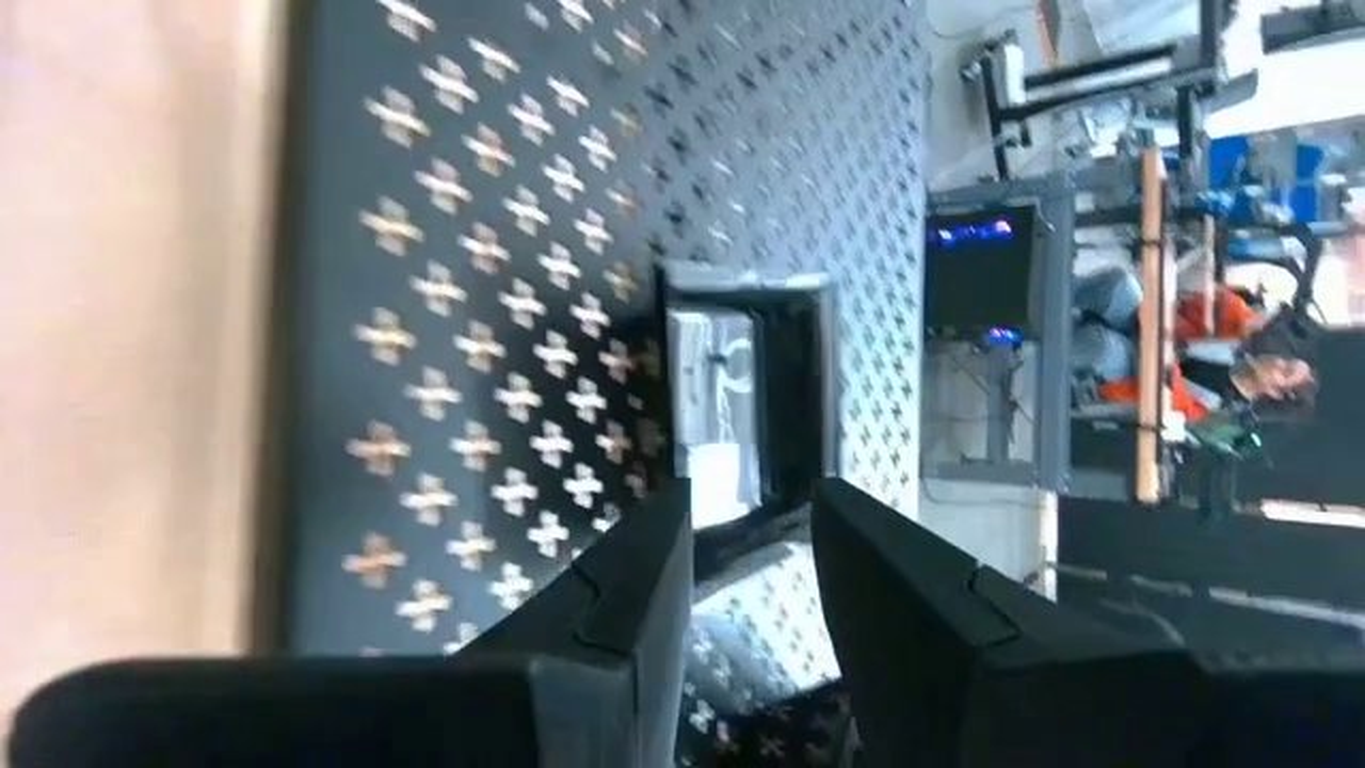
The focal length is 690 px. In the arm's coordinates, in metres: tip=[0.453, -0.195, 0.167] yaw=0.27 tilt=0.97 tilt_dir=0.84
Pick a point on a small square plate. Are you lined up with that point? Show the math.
Small square plate: pixel (734, 406)
Where the gripper would land if lowered vertically: (600, 491)
Gap right in the image ≈ 0.034 m
Gap up in the image ≈ 0.018 m
Image right, in the arm's axes = (cos(yaw), sin(yaw)) = (cos(0.27), sin(0.27)) = (0.964, 0.267)
Image up, in the arm's axes = (-sin(yaw), cos(yaw)) = (-0.267, 0.964)
Move = gap right * image right + gap up * image up = 0.034 * (0.964, 0.267) + 0.018 * (-0.267, 0.964) = (0.028, 0.026) m
Target = tip + move = (0.453, -0.195) + (0.028, 0.026) = (0.481, -0.169) m
Distance to move = sqrt(0.028^2 + 0.026^2) = 0.038 m
Lined up (within 0.02 m)? 0.038 >= 0.02, so no
